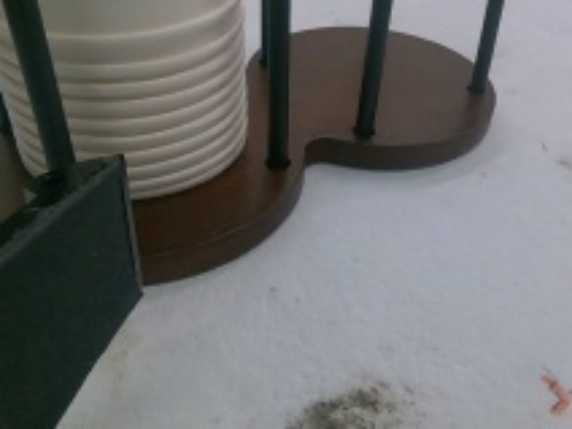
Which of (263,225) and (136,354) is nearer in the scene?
(136,354)

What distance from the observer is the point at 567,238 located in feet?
0.62

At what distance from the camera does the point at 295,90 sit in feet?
0.79

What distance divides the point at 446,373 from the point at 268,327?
1.89 inches

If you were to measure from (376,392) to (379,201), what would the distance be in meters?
0.07

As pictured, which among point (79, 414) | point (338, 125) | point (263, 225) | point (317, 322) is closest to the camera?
point (79, 414)

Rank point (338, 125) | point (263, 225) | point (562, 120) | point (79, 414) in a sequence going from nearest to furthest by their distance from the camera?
point (79, 414)
point (263, 225)
point (338, 125)
point (562, 120)

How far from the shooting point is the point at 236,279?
0.568 ft

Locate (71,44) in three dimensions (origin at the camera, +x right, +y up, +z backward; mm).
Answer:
(-52, 42, -149)

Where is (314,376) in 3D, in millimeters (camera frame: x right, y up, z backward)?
(8, -40, -148)

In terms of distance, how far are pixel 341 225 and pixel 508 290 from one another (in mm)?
56

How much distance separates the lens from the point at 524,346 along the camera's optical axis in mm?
156

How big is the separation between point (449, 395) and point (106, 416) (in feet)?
0.26

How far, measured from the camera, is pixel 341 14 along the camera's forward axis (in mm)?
332

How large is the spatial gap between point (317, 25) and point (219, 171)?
0.16 metres

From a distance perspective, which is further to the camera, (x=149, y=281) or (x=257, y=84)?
(x=257, y=84)

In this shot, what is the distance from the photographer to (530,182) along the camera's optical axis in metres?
0.21

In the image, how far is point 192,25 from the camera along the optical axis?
0.16 meters

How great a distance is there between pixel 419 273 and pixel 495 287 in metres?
0.02

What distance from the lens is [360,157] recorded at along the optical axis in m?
0.21

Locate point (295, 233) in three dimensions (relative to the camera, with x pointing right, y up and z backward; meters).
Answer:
(0.004, -0.006, -0.188)

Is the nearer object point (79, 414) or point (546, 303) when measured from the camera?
point (79, 414)

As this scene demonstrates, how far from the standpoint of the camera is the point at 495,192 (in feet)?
0.68
